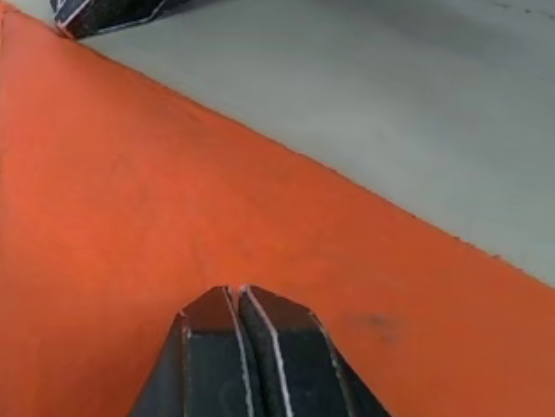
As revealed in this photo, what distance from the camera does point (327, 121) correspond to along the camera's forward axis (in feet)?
0.442

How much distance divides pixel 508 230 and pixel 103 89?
2.89 inches

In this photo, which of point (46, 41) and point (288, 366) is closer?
point (288, 366)

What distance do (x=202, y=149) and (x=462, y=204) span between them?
0.148 ft

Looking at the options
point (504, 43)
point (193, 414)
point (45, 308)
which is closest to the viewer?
point (193, 414)

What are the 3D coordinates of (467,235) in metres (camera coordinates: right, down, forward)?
(0.031, 0.005, 0.120)

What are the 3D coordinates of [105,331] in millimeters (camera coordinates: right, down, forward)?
(-25, 17, 96)

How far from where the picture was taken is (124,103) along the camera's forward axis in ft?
0.397

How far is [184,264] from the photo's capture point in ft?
0.348

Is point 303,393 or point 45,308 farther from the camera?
point 45,308

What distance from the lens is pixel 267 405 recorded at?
6.6 cm

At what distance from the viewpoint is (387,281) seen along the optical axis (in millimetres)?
111

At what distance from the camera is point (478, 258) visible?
11.7 cm

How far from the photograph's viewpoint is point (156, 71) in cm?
13.7

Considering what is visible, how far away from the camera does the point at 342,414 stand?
0.066 meters

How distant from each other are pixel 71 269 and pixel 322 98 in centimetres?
6.1

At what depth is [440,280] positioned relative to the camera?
113mm

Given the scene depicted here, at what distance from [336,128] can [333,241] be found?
29 mm

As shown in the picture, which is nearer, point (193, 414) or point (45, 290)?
point (193, 414)

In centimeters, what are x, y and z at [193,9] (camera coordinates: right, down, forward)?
(-1.8, -4.1, 14.6)

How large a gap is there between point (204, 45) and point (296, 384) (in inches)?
3.60

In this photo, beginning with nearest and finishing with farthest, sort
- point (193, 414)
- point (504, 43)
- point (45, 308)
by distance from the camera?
1. point (193, 414)
2. point (45, 308)
3. point (504, 43)

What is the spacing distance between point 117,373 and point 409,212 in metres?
0.054
